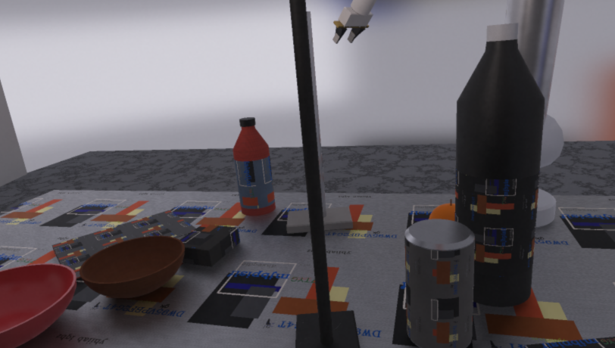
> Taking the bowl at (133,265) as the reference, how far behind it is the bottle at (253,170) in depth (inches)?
6.0
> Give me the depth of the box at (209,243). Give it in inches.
25.9
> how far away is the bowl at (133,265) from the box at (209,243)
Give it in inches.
4.6
